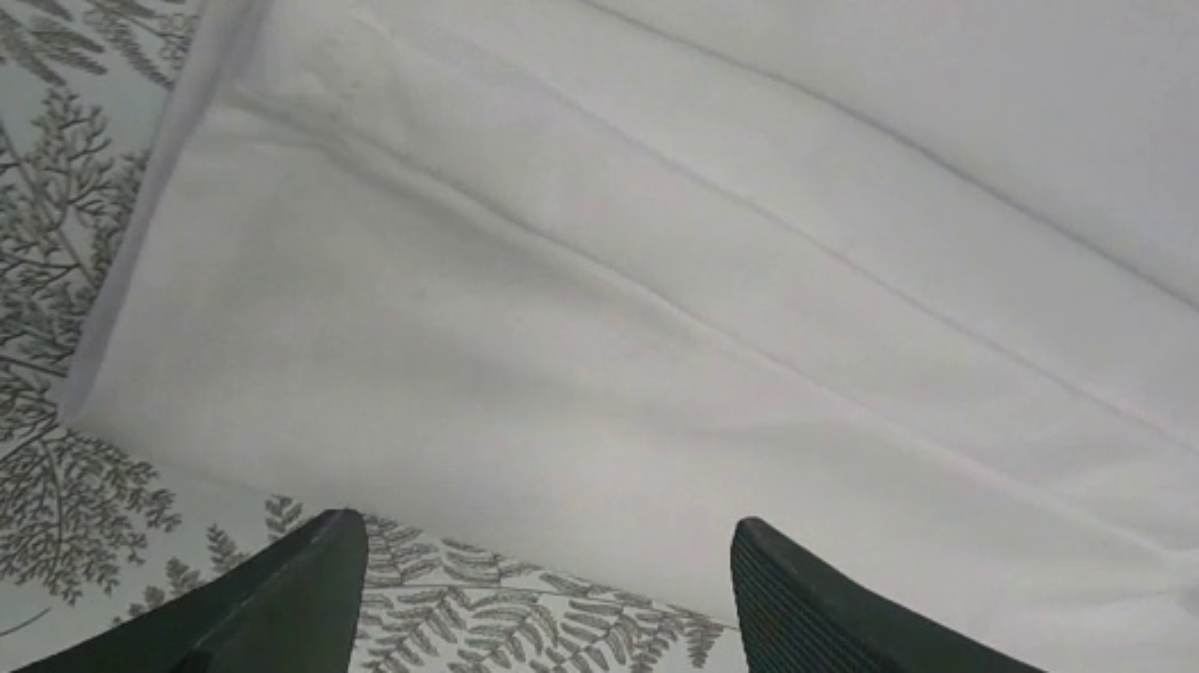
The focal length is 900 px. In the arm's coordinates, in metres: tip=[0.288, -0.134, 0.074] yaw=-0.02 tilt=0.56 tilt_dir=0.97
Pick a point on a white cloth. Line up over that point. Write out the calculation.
White cloth: pixel (517, 276)
Going straight down, the gripper lands at: (457, 403)
Gap right in the picture: about 0.013 m
Gap up in the picture: about 0.028 m
Picture right, in the arm's axes = (cos(yaw), sin(yaw)) = (cos(-0.02), sin(-0.02)) = (1.000, -0.020)
Picture up, in the arm's axes = (-sin(yaw), cos(yaw)) = (0.020, 1.000)
Move = gap right * picture right + gap up * picture up = 0.013 * (1.000, -0.020) + 0.028 * (0.020, 1.000) = (0.014, 0.028) m
Goal = tip + move = (0.288, -0.134) + (0.014, 0.028) = (0.302, -0.106) m
Distance to move = sqrt(0.014^2 + 0.028^2) = 0.031 m
Lined up before the move (within 0.02 m)? 0.031 >= 0.02, so no
